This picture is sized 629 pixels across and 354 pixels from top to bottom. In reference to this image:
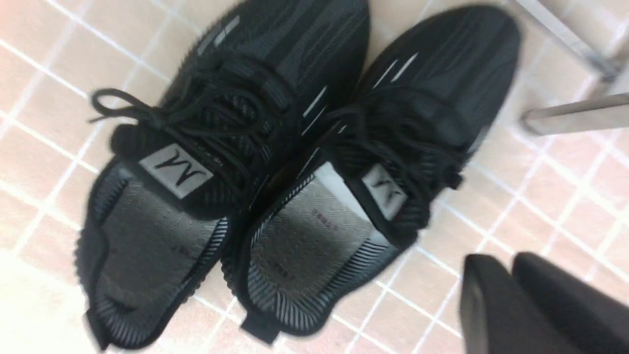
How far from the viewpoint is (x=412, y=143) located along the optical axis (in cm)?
25.5

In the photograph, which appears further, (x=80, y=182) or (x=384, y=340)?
(x=384, y=340)

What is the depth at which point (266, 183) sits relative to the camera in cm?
27.2

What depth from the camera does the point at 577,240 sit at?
377mm

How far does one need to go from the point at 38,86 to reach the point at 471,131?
291 millimetres

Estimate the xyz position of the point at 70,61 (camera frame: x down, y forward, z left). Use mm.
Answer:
(-84, 303, 172)

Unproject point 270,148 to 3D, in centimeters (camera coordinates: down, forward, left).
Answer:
(-2.1, 25.7, 3.1)

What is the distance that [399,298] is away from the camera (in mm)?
355

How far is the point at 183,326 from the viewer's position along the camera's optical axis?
32.8 cm

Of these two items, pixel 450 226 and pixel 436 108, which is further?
pixel 450 226

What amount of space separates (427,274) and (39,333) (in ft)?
0.942

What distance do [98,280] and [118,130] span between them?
3.36 inches

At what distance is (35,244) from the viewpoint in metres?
0.308

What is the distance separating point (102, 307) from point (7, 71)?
0.180 metres

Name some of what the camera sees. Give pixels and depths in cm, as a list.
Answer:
- shoes (295, 44): 26.8 cm
- shelf leg (574, 115): 29.6 cm

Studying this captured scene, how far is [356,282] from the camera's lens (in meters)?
0.272

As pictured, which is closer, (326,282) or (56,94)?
(326,282)

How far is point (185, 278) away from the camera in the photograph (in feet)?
0.951
